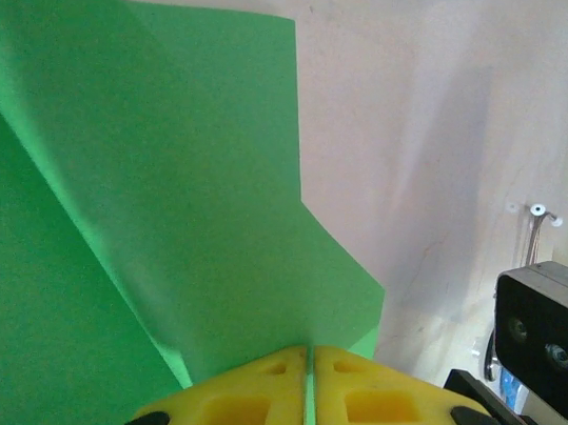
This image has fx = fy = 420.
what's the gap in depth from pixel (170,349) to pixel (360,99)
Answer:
5.7 centimeters behind.
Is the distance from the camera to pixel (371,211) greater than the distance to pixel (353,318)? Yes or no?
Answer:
Yes
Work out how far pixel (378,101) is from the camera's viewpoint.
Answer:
It's roughly 14.8 centimeters from the lens.
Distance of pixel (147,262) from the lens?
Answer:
Depth: 7.7 centimeters.
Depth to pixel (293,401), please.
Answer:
I'd say 6.7 centimeters.
